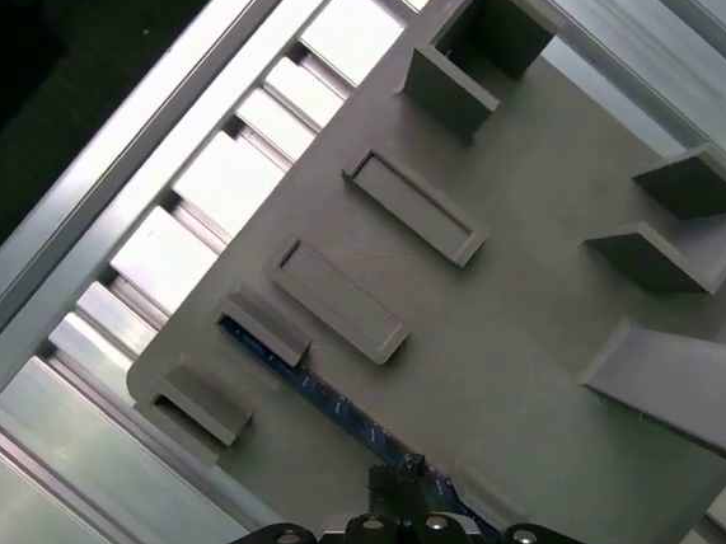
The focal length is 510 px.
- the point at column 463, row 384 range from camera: 7.9 in
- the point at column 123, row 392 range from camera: 8.0 in
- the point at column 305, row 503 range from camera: 7.8 in
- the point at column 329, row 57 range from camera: 8.1 in
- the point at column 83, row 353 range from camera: 8.0 in
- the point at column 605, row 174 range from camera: 7.9 in
